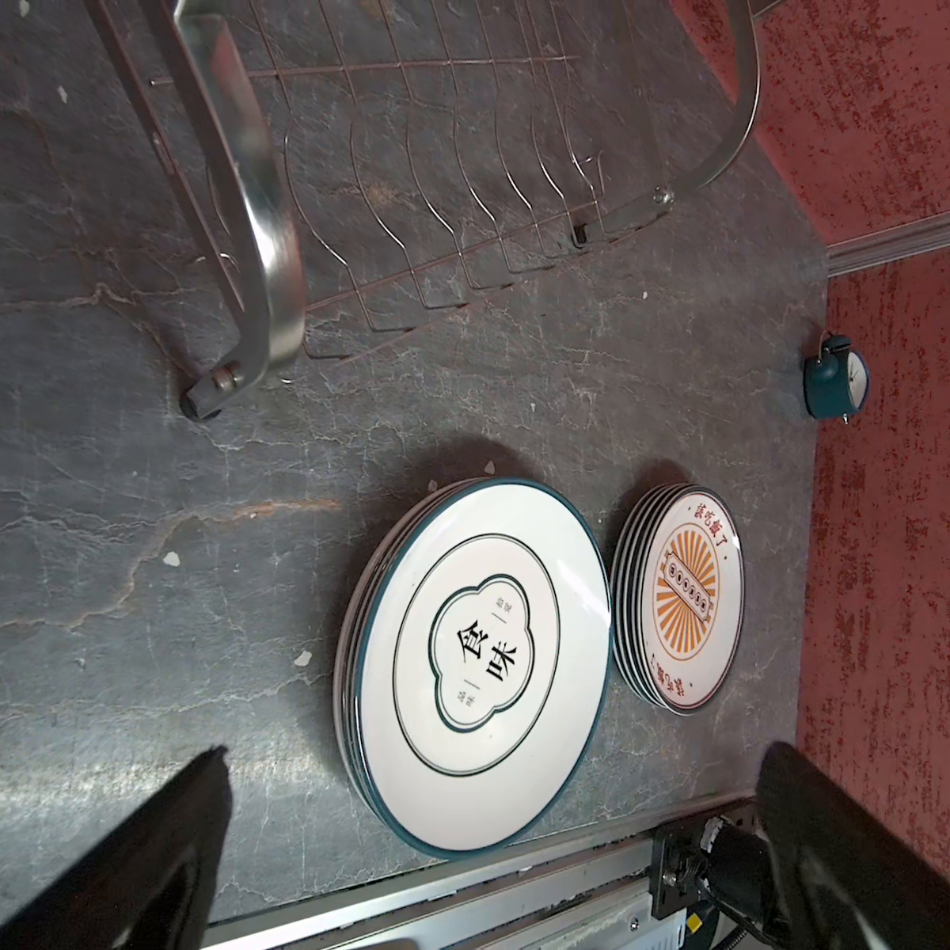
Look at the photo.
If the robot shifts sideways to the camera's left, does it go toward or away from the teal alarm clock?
away from
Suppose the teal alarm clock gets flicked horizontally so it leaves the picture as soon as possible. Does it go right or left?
right
